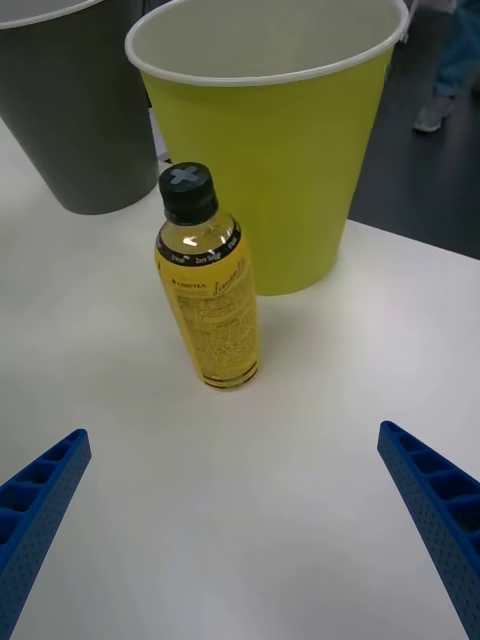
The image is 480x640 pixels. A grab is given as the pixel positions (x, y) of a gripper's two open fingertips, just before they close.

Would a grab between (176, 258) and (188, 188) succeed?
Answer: Yes

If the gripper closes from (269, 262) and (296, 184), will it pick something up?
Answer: No

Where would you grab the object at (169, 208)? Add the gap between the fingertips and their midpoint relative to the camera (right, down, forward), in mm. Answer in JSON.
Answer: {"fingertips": [[144, 218], [246, 208]], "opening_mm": 64, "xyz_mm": [-25, -68, 242]}

